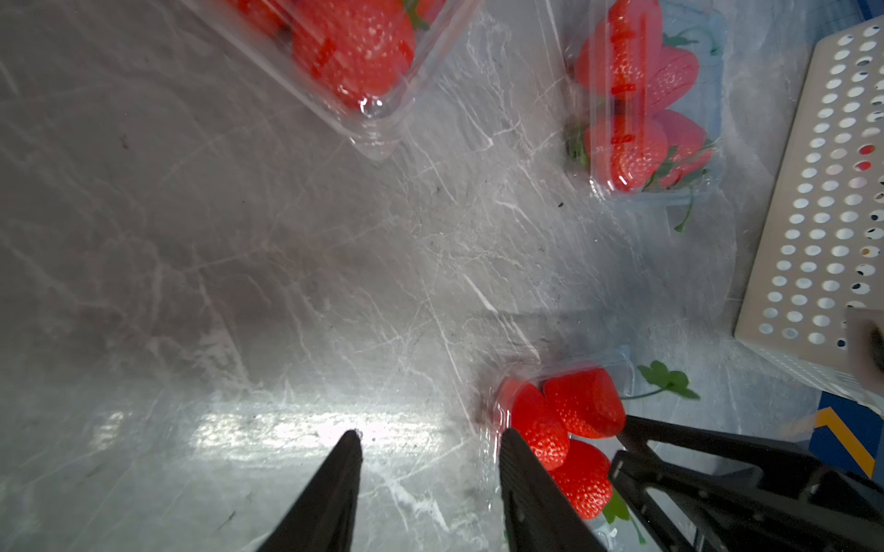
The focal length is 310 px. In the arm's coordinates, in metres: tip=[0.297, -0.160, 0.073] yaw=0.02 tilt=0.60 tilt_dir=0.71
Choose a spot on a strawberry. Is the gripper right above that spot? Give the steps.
Strawberry: at (581, 395)
Where the gripper would land: (376, 373)
Error right in the image: about 0.110 m
Error up in the image: about -0.024 m
Image right, in the arm's axes = (cos(yaw), sin(yaw)) = (cos(0.02), sin(0.02)) = (1.000, 0.020)
Image up, in the arm's axes = (-sin(yaw), cos(yaw)) = (-0.020, 1.000)
Move = error right * image right + error up * image up = 0.110 * (1.000, 0.020) + (-0.024) * (-0.020, 1.000) = (0.110, -0.022) m
Goal = tip + move = (0.297, -0.160) + (0.110, -0.022) = (0.407, -0.182) m
Distance to move = sqrt(0.110^2 + (-0.022)^2) = 0.112 m
Lined up (within 0.02 m)? 0.112 >= 0.02, so no
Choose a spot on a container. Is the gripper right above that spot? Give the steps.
Container: at (354, 54)
Where the gripper would land: (376, 373)
Error right in the image: about -0.015 m
Error up in the image: about 0.112 m
Image right, in the arm's axes = (cos(yaw), sin(yaw)) = (cos(0.02), sin(0.02)) = (1.000, 0.020)
Image up, in the arm's axes = (-sin(yaw), cos(yaw)) = (-0.020, 1.000)
Move = error right * image right + error up * image up = -0.015 * (1.000, 0.020) + 0.112 * (-0.020, 1.000) = (-0.017, 0.112) m
Goal = tip + move = (0.297, -0.160) + (-0.017, 0.112) = (0.280, -0.048) m
Distance to move = sqrt((-0.017)^2 + 0.112^2) = 0.113 m
Lined up (within 0.02 m)? 0.113 >= 0.02, so no
